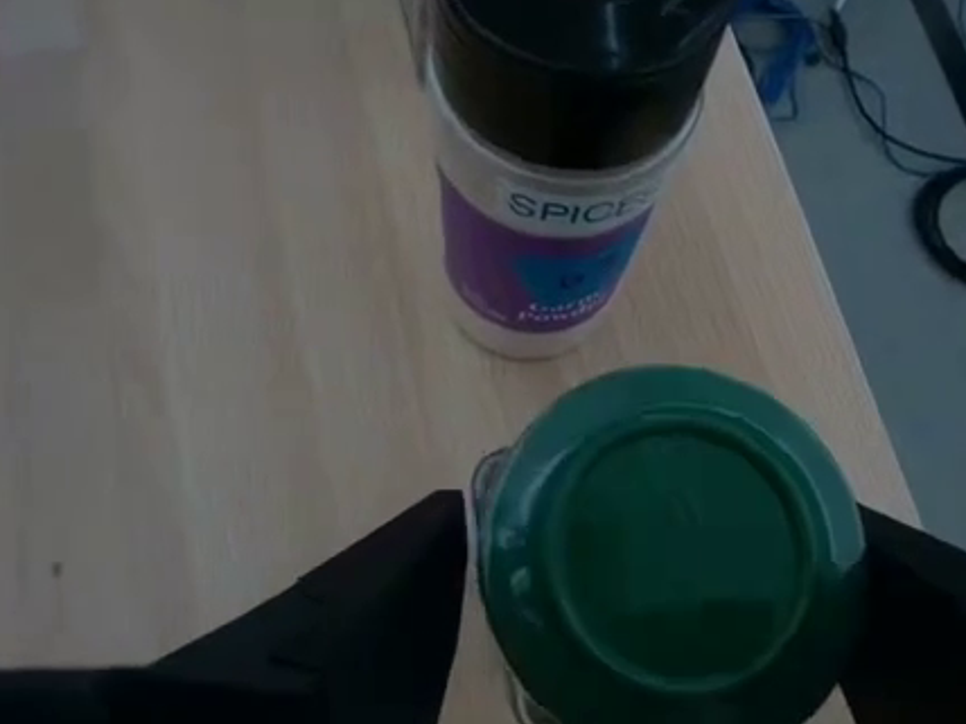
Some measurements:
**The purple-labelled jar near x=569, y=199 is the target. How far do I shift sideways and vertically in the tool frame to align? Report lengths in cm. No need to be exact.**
The gripper should go 1 centimetre left and 4 centimetres up.

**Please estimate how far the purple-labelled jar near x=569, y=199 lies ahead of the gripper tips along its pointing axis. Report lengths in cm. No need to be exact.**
3 centimetres.

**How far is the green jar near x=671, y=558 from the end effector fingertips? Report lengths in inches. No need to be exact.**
Roughly 1 inch.

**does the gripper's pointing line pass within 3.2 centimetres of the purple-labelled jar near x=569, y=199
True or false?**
False

